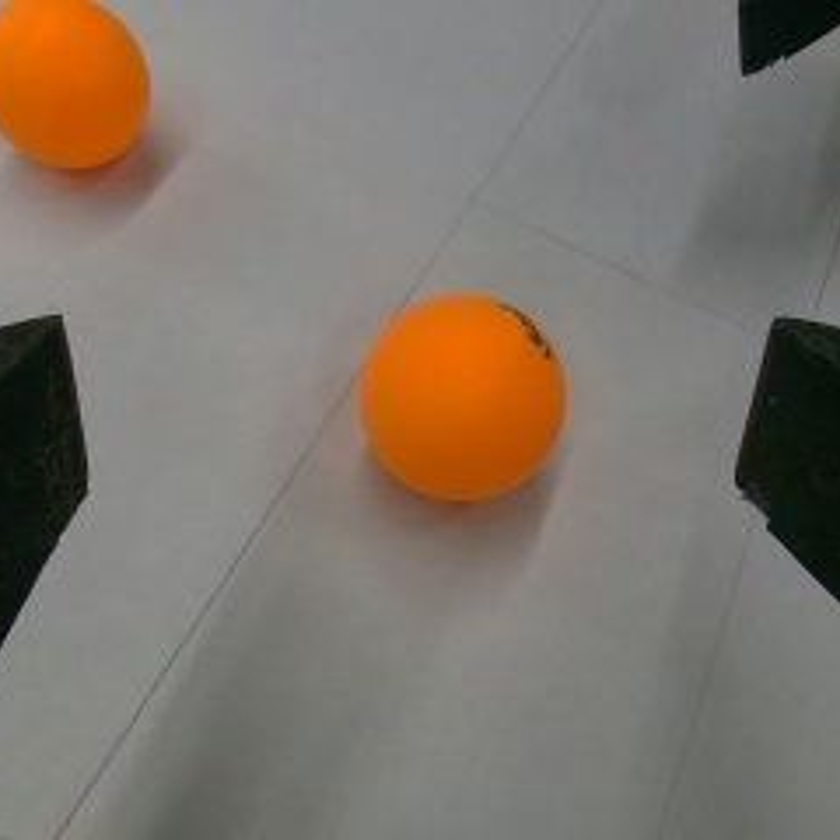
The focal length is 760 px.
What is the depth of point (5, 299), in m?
0.179
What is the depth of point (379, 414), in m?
0.141
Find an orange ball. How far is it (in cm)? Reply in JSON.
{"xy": [463, 397], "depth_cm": 13.3}
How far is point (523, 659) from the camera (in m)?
0.148
